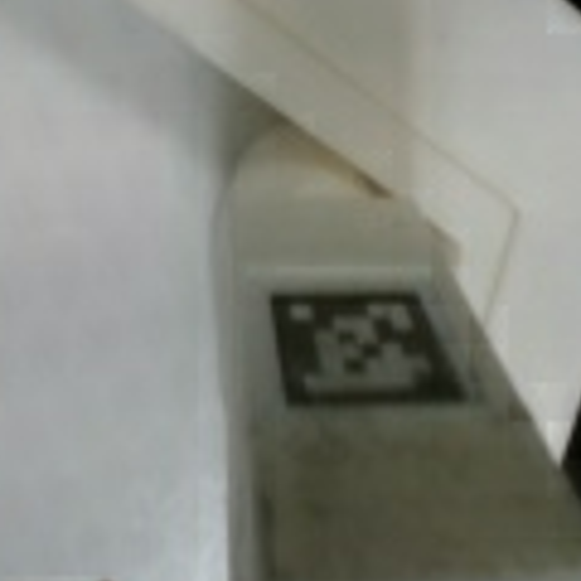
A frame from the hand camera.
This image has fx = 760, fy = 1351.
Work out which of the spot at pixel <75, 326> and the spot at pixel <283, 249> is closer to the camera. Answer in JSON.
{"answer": "spot at pixel <283, 249>"}
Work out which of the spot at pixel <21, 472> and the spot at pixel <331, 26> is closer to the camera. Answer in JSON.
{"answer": "spot at pixel <331, 26>"}
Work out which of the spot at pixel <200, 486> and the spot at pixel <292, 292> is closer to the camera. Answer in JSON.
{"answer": "spot at pixel <292, 292>"}
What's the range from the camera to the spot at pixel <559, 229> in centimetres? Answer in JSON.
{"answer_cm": 12.8}
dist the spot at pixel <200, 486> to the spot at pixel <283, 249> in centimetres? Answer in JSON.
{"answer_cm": 6.9}
